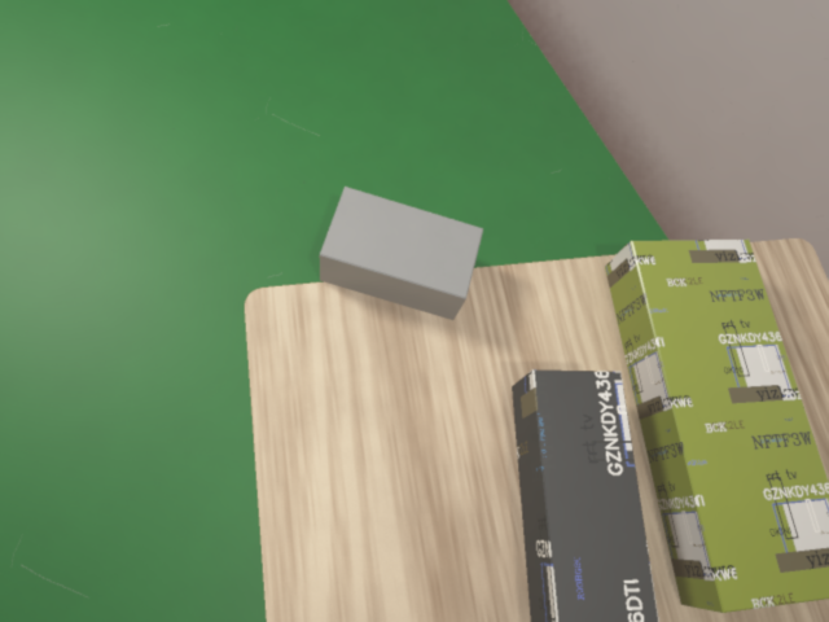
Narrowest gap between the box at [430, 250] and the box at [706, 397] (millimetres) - 100 mm
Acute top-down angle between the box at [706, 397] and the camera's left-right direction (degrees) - 85 deg
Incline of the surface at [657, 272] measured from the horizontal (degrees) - 0 deg
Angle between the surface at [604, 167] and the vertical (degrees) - 90 deg
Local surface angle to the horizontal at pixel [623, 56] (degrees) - 90 deg
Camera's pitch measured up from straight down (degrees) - 23 deg
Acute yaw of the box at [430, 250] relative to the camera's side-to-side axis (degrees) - 15 deg
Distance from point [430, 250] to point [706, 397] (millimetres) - 190 mm
